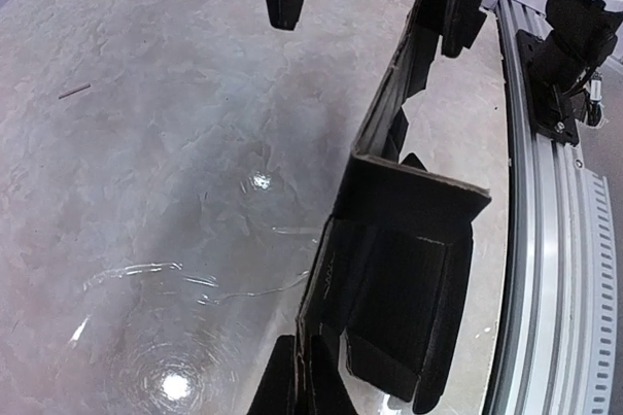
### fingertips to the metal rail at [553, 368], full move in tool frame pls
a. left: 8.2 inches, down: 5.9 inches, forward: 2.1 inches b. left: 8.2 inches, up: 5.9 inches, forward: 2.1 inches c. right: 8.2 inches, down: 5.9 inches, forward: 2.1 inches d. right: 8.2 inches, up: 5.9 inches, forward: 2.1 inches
c. right: 8.2 inches, down: 5.9 inches, forward: 2.1 inches

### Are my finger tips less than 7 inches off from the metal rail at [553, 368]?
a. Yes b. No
b. No

